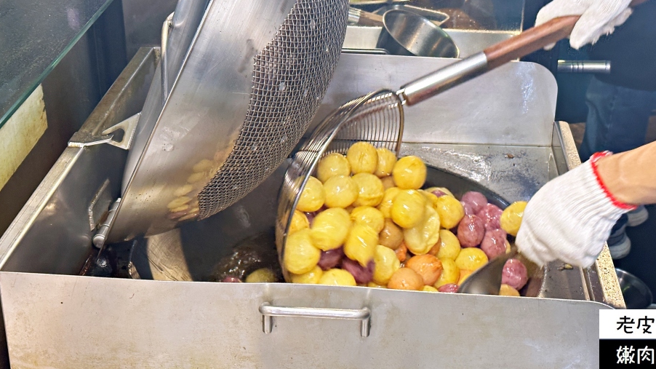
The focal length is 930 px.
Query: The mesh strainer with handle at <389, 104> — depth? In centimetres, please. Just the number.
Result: 112.3
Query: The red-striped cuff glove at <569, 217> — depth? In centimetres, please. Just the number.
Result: 92.2
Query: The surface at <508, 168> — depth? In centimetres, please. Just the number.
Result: 120.5
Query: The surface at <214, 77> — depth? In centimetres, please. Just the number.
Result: 85.3
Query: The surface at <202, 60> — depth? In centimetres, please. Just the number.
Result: 84.2
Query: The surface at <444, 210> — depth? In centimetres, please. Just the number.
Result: 109.3
